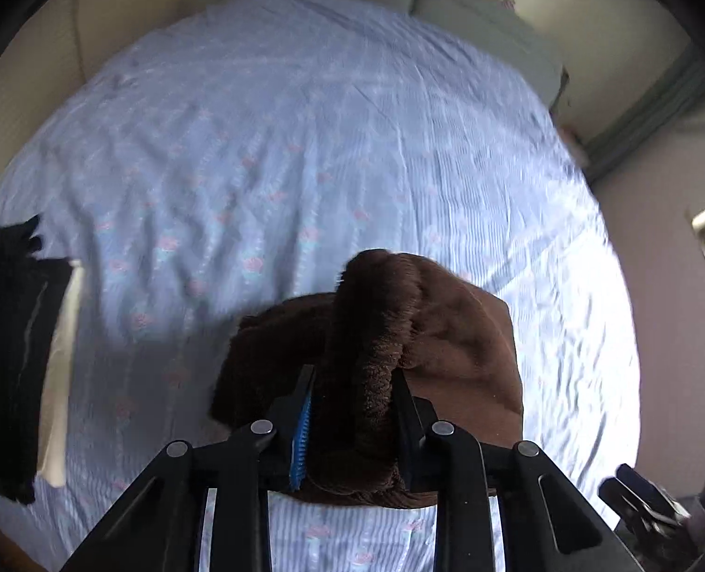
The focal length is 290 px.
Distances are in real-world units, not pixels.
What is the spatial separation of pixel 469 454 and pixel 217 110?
50.1 cm

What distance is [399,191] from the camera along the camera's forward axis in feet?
1.242

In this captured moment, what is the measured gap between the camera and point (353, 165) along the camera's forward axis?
373mm

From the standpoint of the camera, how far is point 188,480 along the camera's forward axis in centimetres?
5.0

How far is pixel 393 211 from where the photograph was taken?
0.362 meters

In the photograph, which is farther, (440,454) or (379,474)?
(379,474)

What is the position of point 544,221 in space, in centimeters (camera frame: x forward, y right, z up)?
(51.1, 41.8, 14.6)

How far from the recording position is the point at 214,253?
271 millimetres

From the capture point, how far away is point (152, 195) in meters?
0.271

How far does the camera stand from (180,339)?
230mm

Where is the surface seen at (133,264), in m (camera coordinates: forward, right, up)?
(0.237, -0.233, 0.027)

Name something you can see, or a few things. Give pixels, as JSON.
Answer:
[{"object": "black garment", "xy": [15, 339]}, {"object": "brown pants", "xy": [462, 353]}]

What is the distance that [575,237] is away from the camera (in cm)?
55.7

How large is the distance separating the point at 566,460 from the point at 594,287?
41.9 cm

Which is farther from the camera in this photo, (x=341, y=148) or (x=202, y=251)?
(x=341, y=148)

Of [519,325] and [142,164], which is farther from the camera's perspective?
[519,325]

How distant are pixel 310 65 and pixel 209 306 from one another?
1.812 ft
